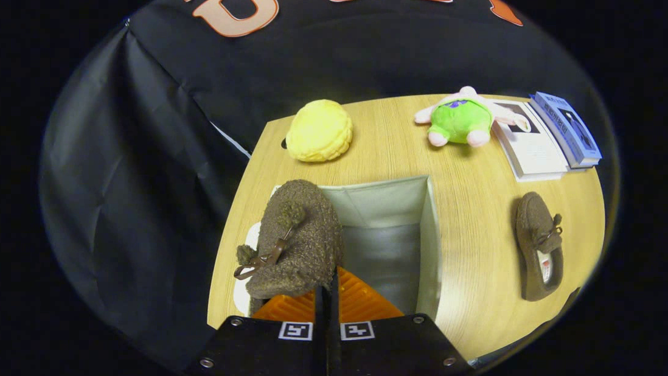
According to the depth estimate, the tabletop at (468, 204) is 0.30 metres from the camera.
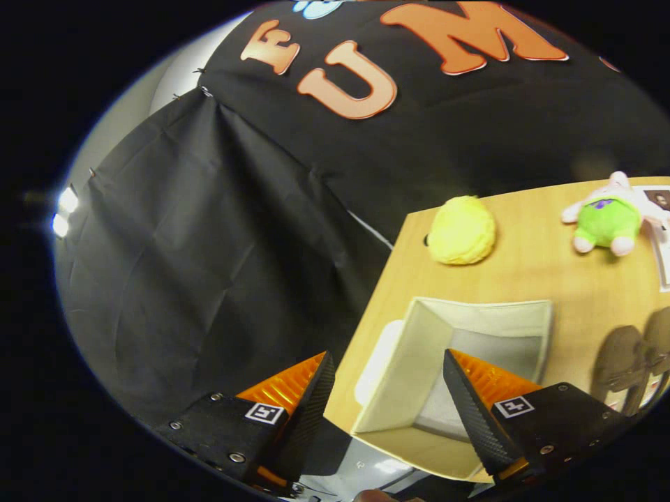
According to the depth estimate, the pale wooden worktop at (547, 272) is 0.27 metres from the camera.
